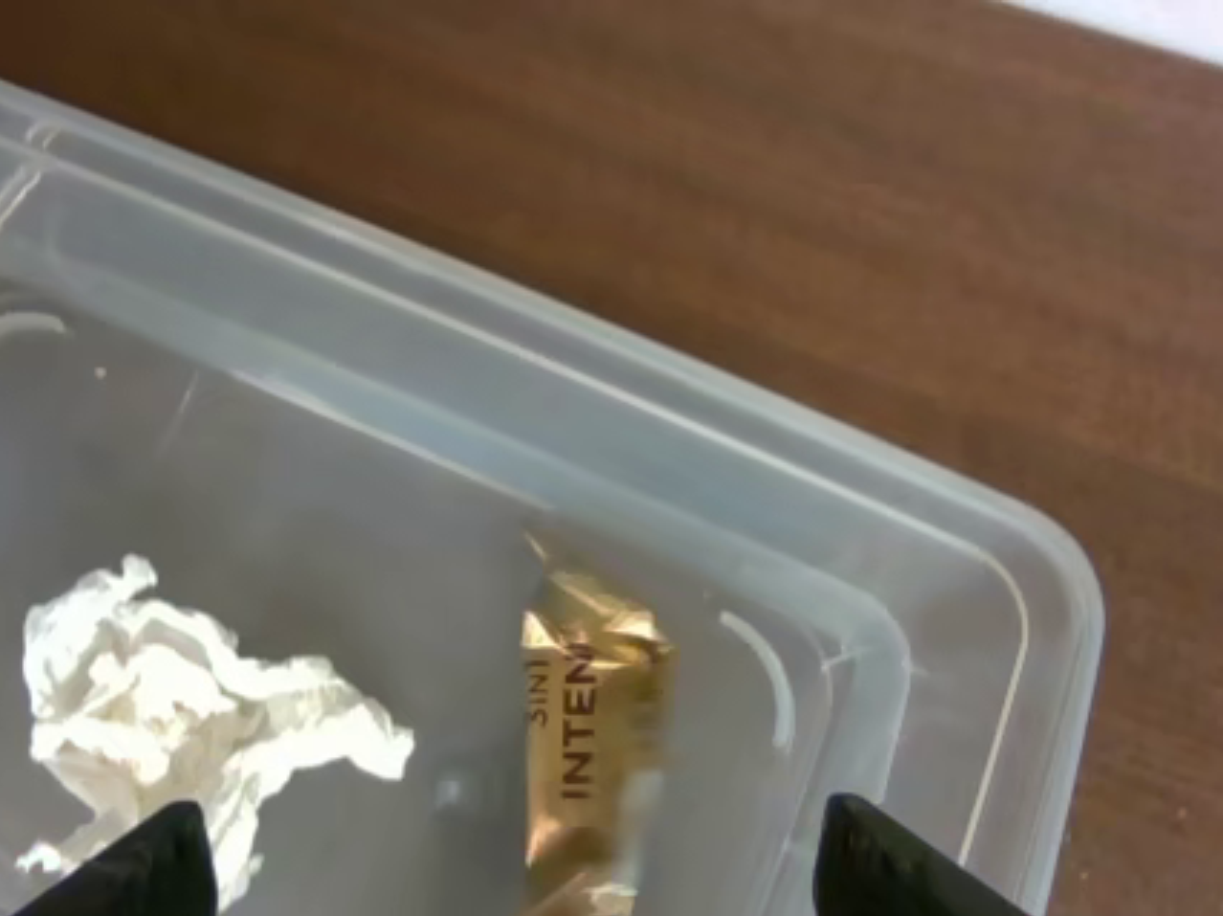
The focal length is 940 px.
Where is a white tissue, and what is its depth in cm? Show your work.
Position in the image: (170, 719)
Edges: (30, 702), (399, 776)
Apparent size = √((399 − 30)² + (776 − 702)²) = 376 px
Actual size ≈ 9.3 cm
Depth = focal length × actual size / apparent size = 940 × 9.3 / 376 = 23.2 cm
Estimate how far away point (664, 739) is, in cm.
25.4
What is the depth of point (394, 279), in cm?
19.3
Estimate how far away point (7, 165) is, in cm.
22.2
